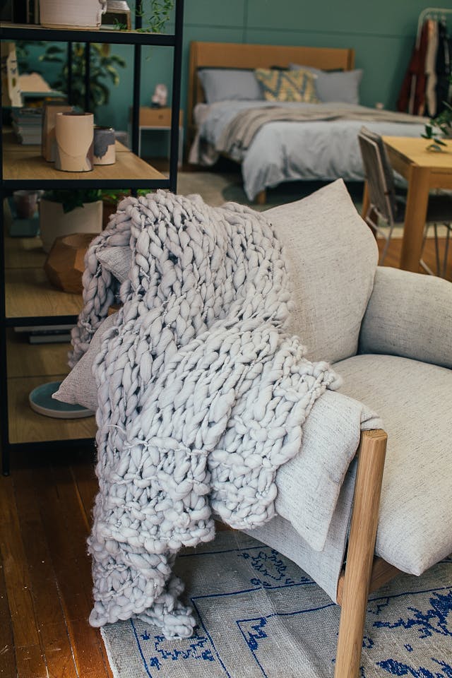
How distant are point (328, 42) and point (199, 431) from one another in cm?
694

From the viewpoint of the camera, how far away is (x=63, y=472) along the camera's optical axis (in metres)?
2.25

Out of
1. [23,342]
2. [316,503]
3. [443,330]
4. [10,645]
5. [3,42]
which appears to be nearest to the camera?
[316,503]

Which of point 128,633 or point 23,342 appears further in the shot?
point 23,342

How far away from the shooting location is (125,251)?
1613mm

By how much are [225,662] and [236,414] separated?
0.54 meters

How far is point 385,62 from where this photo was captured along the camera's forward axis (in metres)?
7.76

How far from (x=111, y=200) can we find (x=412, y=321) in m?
1.23

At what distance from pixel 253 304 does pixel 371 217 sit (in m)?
3.32

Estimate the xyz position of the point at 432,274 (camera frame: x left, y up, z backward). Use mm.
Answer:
(-1181, 369, -4395)

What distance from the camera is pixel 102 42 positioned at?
193cm

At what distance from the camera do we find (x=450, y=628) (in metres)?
1.67

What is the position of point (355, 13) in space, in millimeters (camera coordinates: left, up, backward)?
(-1252, 3149, -7426)

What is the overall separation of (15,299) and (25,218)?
112cm

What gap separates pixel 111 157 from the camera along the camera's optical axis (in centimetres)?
221

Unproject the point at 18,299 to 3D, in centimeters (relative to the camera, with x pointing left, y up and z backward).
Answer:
(61, 12, -224)

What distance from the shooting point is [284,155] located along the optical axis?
5.88m

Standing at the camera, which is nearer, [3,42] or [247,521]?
[247,521]

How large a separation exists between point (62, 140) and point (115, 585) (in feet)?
3.82

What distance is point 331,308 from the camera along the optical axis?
6.24ft

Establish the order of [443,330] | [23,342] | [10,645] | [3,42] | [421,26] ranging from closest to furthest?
[10,645] → [443,330] → [23,342] → [3,42] → [421,26]

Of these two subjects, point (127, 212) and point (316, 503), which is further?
point (127, 212)

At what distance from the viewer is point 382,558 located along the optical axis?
143 cm
